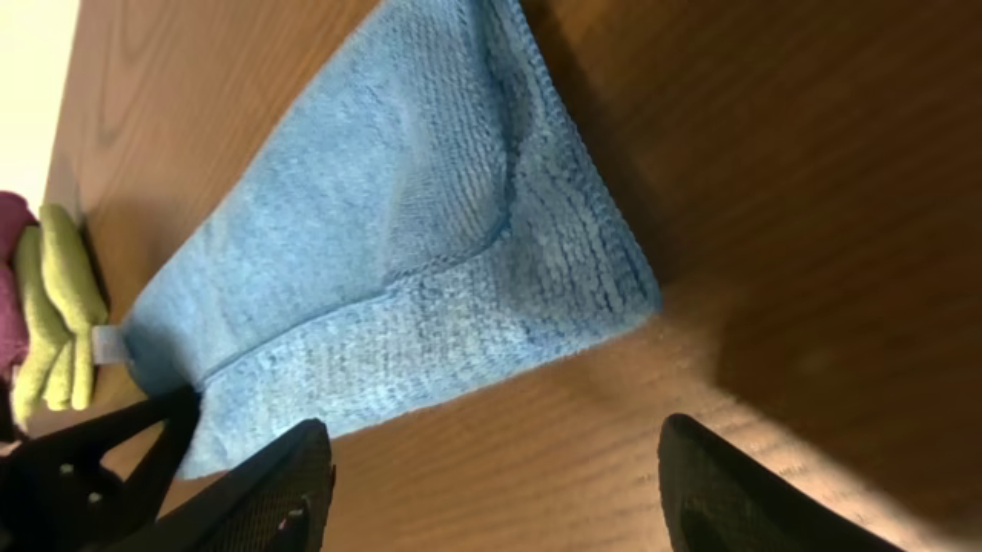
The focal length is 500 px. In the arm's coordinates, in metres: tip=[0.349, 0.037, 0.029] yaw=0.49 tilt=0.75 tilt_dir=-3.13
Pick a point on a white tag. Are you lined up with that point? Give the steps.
White tag: at (111, 353)
Where the gripper would land if it went straight down: (590, 398)
Error right in the image ~ -0.311 m
Error up in the image ~ -0.038 m (as if seen from straight overhead; perspective puts the point's pixel above the landing spot)
Image right, in the arm's axes = (cos(yaw), sin(yaw)) = (cos(0.49), sin(0.49)) = (0.882, 0.471)
Image up, in the arm's axes = (-sin(yaw), cos(yaw)) = (-0.471, 0.882)
Move = error right * image right + error up * image up = -0.311 * (0.882, 0.471) + (-0.038) * (-0.471, 0.882) = (-0.256, -0.180) m
Goal = tip + move = (0.349, 0.037) + (-0.256, -0.180) = (0.093, -0.143) m
Distance to move = sqrt((-0.256)**2 + (-0.180)**2) = 0.313 m
Lined up (within 0.02 m)? 0.313 >= 0.02, so no
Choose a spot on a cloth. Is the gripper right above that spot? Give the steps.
Cloth: at (410, 261)
Where the gripper would land if it went straight down: (590, 398)
Error right in the image ~ -0.049 m
Error up in the image ~ 0.033 m
Image right, in the arm's axes = (cos(yaw), sin(yaw)) = (cos(0.49), sin(0.49)) = (0.882, 0.471)
Image up, in the arm's axes = (-sin(yaw), cos(yaw)) = (-0.471, 0.882)
Move = error right * image right + error up * image up = -0.049 * (0.882, 0.471) + 0.033 * (-0.471, 0.882) = (-0.059, 0.006) m
Goal = tip + move = (0.349, 0.037) + (-0.059, 0.006) = (0.290, 0.043) m
Distance to move = sqrt((-0.059)**2 + 0.006**2) = 0.059 m
Lined up (within 0.02 m)? 0.059 >= 0.02, so no
